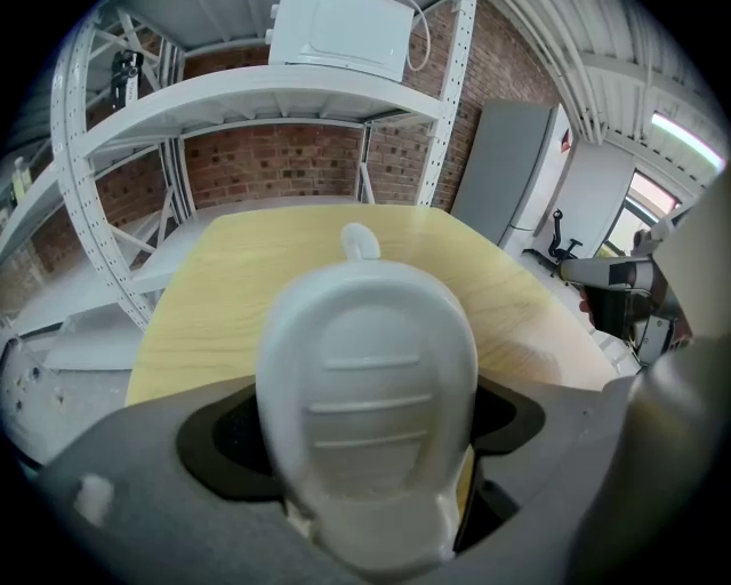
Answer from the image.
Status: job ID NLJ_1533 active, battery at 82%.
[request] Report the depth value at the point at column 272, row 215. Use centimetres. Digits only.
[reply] 31.0
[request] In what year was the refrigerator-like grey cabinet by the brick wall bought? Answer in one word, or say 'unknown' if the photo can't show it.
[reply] Unknown
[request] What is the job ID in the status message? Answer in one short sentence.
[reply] The job ID is NLJ_1533.
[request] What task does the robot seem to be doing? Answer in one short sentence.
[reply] It seems to be holding a white ridged plastic dish above a wooden table, to move or place it.
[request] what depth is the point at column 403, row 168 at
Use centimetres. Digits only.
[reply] 97.2
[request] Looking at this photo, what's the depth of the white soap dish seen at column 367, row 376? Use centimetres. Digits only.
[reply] 7.7
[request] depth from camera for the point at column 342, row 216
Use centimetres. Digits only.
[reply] 33.5
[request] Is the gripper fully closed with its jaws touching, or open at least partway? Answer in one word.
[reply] Open
